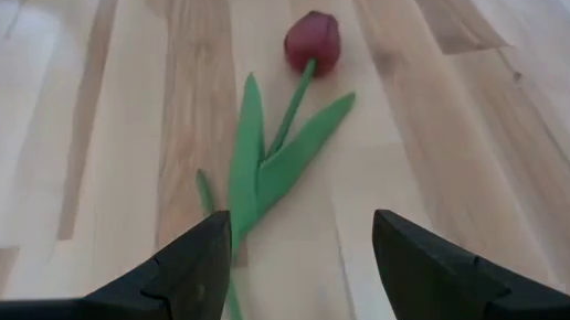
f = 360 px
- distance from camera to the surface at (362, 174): 190 mm
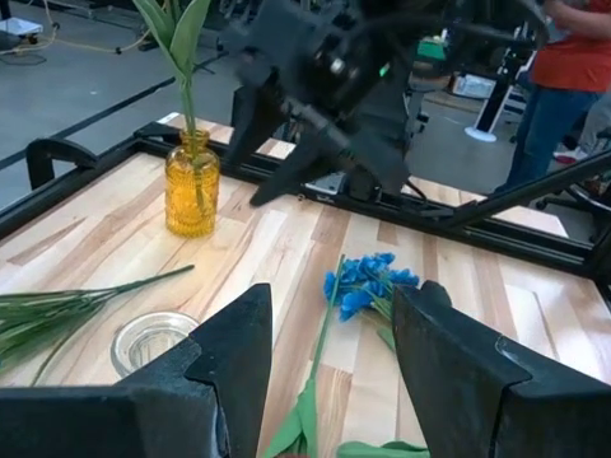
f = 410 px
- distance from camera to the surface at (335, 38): 238 mm
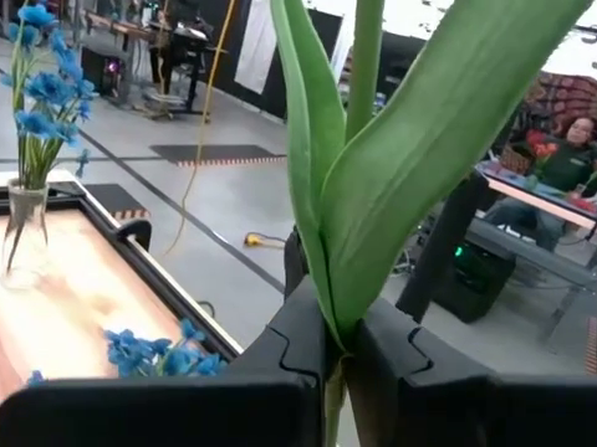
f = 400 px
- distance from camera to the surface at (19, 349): 456 mm
